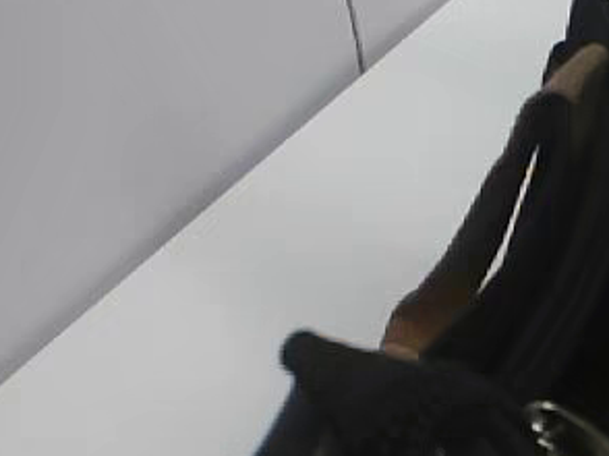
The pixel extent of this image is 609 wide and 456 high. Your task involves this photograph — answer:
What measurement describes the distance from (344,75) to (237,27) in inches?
3.58

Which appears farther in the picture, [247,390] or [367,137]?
[367,137]

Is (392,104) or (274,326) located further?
(392,104)

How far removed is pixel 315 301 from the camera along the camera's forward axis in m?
0.45

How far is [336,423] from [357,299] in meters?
0.34

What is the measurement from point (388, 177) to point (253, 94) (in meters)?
0.09

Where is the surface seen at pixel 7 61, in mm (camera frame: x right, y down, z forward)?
(-122, -69, 422)

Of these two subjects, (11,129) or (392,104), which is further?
(392,104)

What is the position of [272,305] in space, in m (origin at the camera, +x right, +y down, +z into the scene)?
(-0.014, 0.034, 0.452)

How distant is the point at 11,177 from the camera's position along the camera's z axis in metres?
0.44

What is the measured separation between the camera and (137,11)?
45.9 centimetres

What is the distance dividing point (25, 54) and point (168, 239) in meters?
0.13

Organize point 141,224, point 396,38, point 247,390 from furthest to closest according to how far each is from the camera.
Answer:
point 396,38
point 141,224
point 247,390

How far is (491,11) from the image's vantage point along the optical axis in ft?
1.86

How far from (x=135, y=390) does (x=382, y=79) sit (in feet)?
0.71

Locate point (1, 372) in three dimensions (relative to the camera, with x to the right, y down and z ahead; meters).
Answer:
(-0.135, 0.064, 0.468)

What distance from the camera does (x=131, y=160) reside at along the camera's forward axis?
1.599 feet

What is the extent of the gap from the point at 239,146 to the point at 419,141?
97 millimetres

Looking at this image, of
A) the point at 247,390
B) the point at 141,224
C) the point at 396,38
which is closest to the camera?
the point at 247,390

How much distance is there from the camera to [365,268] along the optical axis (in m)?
0.45

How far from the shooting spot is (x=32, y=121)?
0.44 metres

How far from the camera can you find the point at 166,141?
0.50 metres

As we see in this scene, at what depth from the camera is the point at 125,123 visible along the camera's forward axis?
1.565 feet
